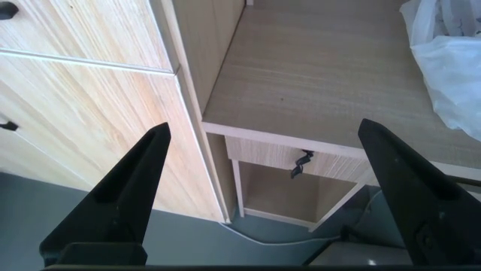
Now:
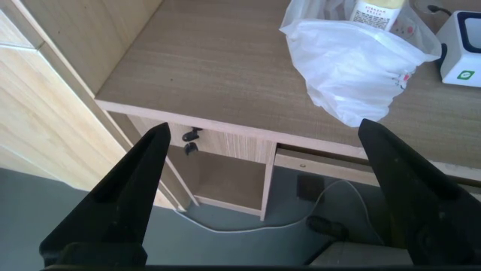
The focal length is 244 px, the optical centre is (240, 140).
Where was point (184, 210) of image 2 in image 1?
[229, 222]
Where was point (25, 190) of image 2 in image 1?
[57, 202]
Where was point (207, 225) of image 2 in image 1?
[255, 237]
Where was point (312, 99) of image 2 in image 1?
[444, 121]
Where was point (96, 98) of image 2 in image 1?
[203, 120]
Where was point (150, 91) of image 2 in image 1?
[262, 112]
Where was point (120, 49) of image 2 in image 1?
[218, 64]
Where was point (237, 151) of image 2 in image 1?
[339, 173]
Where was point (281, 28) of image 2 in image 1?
[412, 46]
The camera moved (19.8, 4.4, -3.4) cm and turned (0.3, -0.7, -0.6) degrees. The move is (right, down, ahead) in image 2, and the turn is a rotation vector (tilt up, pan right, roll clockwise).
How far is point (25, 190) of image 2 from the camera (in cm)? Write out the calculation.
Same point in image 1: (57, 202)
Lens distortion: small
Corrected for the turn = (57, 202) rotated by (-0.3, 0.7, 0.6) degrees = (61, 201)
Parallax in x = 61 - 25 = 36 px
Pixels from centre = 61 - 240 = -179 px
Depth = (focal length · move right - pixels from centre · move ahead) / parallax = (244 · 19.8 - (-179) · (-3.4)) / 36 = (4831.2 - 608.6) / 36 = 4222.6 / 36 = 117.3 cm
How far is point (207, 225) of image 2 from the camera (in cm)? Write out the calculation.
Same point in image 1: (255, 237)
Lens distortion: small
Corrected for the turn = (255, 237) rotated by (-0.3, 0.7, 0.6) degrees = (257, 239)
Parallax in x = 257 - 207 = 50 px
Pixels from centre = 257 - 240 = 17 px
Depth = (focal length · move right - pixels from centre · move ahead) / parallax = (244 · 19.8 - 17 · (-3.4)) / 50 = (4831.2 - (-57.8)) / 50 = 4889 / 50 = 97.8 cm
